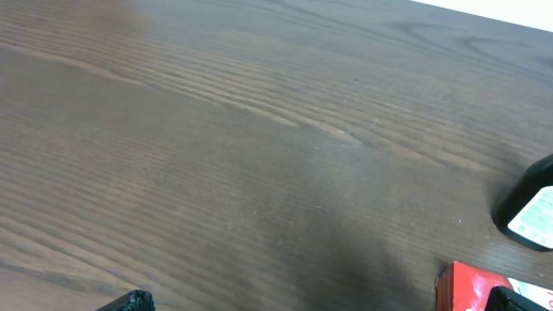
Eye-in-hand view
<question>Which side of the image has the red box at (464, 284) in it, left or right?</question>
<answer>Right</answer>
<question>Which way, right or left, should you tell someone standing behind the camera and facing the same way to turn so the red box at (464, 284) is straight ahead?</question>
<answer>Right</answer>
